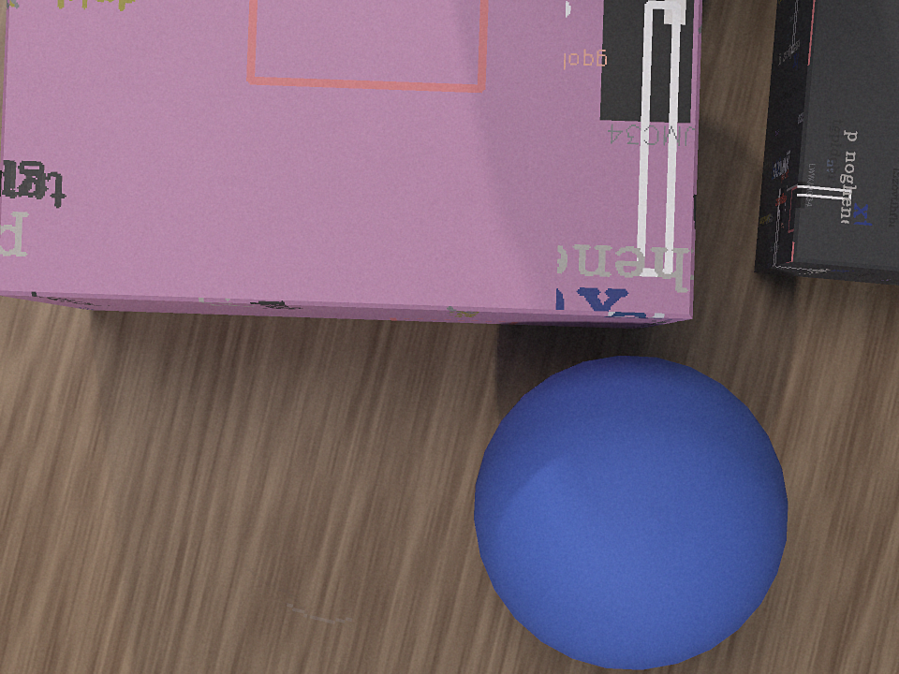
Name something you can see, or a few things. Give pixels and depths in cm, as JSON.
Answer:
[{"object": "ball", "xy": [630, 512], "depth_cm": 29.0}]

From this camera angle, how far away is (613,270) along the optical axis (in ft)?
0.921

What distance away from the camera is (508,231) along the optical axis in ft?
0.921

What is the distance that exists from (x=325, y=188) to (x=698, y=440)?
3.46 inches

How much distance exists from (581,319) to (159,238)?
86 mm

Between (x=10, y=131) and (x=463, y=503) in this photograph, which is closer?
(x=10, y=131)

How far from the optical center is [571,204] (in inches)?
11.06

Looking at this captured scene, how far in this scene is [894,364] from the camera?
0.357 meters

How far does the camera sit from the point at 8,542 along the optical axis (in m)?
0.355

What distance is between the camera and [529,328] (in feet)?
1.171

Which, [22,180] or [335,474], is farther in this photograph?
[335,474]

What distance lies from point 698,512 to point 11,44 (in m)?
0.157

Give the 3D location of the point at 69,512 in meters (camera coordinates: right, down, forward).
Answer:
(-0.089, 0.041, 0.355)

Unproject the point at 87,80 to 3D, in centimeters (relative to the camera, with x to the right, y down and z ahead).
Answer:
(-6.7, -4.8, 28.1)

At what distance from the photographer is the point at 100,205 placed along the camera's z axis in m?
0.280

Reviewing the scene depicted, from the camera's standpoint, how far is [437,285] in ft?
0.920

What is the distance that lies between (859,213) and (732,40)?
0.063 metres

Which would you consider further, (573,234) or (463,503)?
(463,503)
